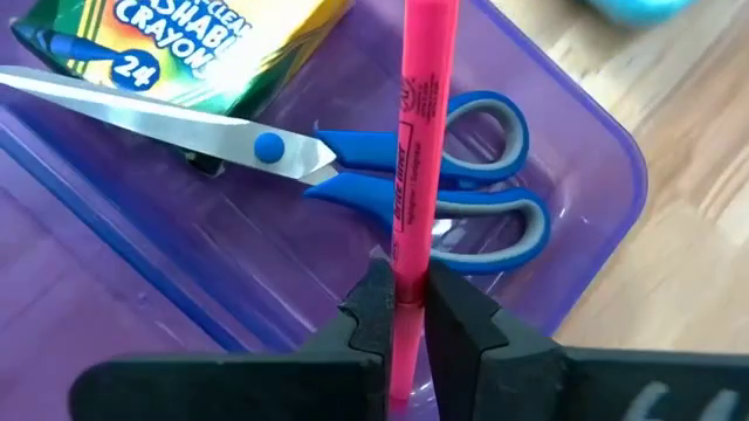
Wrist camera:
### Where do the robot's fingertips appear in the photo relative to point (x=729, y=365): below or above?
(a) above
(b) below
a

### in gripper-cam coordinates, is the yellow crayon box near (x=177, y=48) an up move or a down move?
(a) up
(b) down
a

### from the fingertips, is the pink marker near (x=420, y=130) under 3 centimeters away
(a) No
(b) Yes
a

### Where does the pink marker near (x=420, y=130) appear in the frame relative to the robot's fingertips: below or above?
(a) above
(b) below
a

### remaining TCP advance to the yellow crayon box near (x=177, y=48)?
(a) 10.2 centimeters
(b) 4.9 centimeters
b

